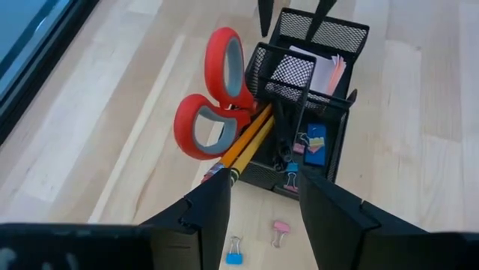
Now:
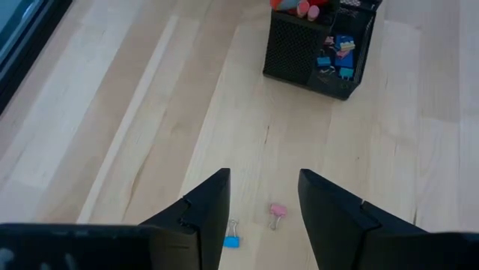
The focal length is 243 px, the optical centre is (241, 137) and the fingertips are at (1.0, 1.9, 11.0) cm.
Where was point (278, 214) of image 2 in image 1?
[282, 231]
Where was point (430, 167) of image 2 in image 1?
[434, 186]
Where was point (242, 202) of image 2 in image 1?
[246, 219]
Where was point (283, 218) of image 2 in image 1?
[286, 235]
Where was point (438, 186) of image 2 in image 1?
[443, 205]
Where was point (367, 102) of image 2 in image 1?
[370, 119]
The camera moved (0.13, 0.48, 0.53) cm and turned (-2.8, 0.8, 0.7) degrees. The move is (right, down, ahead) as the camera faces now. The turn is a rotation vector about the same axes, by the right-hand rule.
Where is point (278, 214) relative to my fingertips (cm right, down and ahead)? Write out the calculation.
Same point in image 1: (282, 231)
Lens distortion: small
Corrected for the turn = (282, 231) rotated by (2.8, -0.8, -0.7) degrees = (279, 217)
Disparity in y = 217 - 214 = 3 px, too small to triangulate
Depth by eye: about 24.9 cm
Right of the camera = (x - centre x) * depth / focal length = (278 - 241) * 24.9 / 243 = 3.8 cm
Down from the camera = (y - centre y) * depth / focal length = (214 - 137) * 24.9 / 243 = 7.9 cm
From the fingertips = (right, down, depth) - fingertips = (3.8, 7.9, 24.9) - (1.0, 1.9, 11.0) = (2.8, 6.0, 13.9) cm
Between the fingers? no
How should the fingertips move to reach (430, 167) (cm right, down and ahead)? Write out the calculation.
Same point in image 1: (434, 186)
Lens distortion: small
Corrected for the turn = (434, 186) rotated by (2.8, -0.8, -0.7) degrees = (427, 171)
Disparity in y = 171 - 167 = 4 px, too small to triangulate
Depth by eye: about 26.2 cm
Right of the camera: about 20.7 cm
Down from the camera: about 3.3 cm
From the fingertips = (right, down, depth) - fingertips = (20.7, 3.3, 26.2) - (1.0, 1.9, 11.0) = (19.7, 1.4, 15.2) cm
Between the fingers? no
